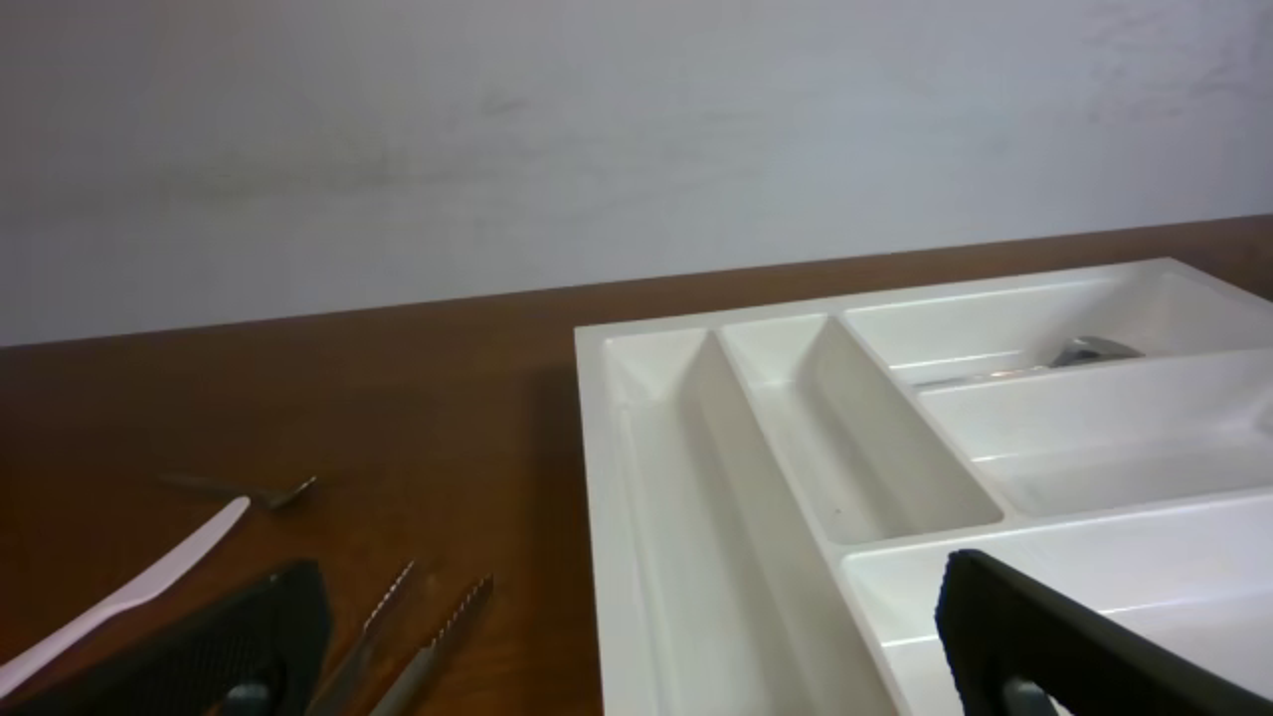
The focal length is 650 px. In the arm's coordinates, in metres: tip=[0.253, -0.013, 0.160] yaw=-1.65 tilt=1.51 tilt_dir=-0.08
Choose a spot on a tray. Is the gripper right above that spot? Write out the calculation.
Tray: at (744, 428)
Spot straight below the gripper: below the picture
Gap right in the picture ≈ 0.050 m
Gap up in the picture ≈ 0.226 m
Picture right, in the arm's axes = (cos(yaw), sin(yaw)) = (cos(-1.65), sin(-1.65)) = (-0.079, -0.997)
Picture up, in the arm's axes = (-sin(yaw), cos(yaw)) = (0.997, -0.079)
Move = gap right × picture right + gap up × picture up = 0.050 × (-0.079, -0.997) + 0.226 × (0.997, -0.079) = (0.221, -0.068) m
New position = tip + move = (0.253, -0.013) + (0.221, -0.068) = (0.474, -0.081) m
Distance to move = √(0.221² + (-0.068)²) = 0.231 m
Lined up (within 0.02 m)? 0.231 ≥ 0.02, so no
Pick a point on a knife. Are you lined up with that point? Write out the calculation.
Knife: at (440, 653)
Spot straight below the gripper: below the picture
Gap right in the picture ≈ -0.098 m
Gap up in the picture ≈ 0.117 m
Picture right, in the arm's axes = (cos(yaw), sin(yaw)) = (cos(-1.65), sin(-1.65)) = (-0.079, -0.997)
Picture up, in the arm's axes = (-sin(yaw), cos(yaw)) = (0.997, -0.079)
Move = gap right × picture right + gap up × picture up = -0.098 × (-0.079, -0.997) + 0.117 × (0.997, -0.079) = (0.124, 0.088) m
New position = tip + move = (0.253, -0.013) + (0.124, 0.088) = (0.377, 0.075) m
Distance to move = √(0.124² + 0.088²) = 0.152 m
Lined up (within 0.02 m)? 0.152 ≥ 0.02, so no
